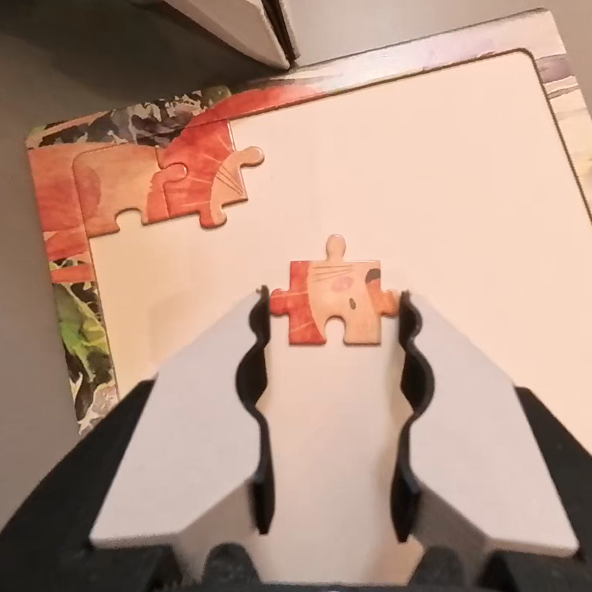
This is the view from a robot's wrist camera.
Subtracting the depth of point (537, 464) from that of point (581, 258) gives 0.08 m.
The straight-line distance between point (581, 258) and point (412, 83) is 0.10 m.
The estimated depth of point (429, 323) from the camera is 0.11 m.
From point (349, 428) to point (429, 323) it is 0.06 m.
